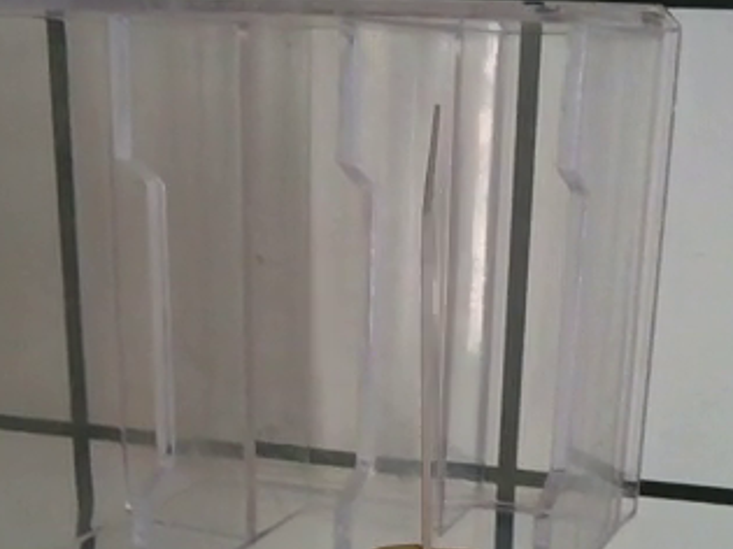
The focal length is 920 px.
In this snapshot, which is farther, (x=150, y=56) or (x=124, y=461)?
(x=124, y=461)

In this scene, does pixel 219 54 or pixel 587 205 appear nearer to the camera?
pixel 587 205

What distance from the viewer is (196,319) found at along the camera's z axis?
206 millimetres

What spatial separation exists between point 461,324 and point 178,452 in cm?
7.5

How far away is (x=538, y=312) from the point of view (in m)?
0.187

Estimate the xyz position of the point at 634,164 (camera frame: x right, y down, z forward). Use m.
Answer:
(0.051, -0.021, 0.173)

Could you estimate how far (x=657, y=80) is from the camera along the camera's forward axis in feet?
0.556

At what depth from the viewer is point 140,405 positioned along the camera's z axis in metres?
0.214

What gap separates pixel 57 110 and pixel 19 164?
0.016 meters

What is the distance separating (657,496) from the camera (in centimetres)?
19.2

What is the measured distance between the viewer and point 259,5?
0.183 m

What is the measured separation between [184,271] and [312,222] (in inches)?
1.25

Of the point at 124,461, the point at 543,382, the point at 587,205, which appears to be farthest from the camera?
the point at 124,461

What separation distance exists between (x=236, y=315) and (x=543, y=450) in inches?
2.84

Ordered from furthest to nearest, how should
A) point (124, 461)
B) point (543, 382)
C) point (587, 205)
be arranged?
1. point (124, 461)
2. point (543, 382)
3. point (587, 205)

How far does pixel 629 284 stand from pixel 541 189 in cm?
2.6

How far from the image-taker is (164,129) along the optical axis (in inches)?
7.74

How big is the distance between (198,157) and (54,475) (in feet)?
0.288

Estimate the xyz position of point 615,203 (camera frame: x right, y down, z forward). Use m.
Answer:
(0.047, -0.013, 0.172)

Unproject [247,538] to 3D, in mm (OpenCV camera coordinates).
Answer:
(-27, 61, 216)

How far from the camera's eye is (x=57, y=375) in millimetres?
218

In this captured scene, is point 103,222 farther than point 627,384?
Yes

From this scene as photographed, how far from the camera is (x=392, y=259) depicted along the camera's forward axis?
192mm
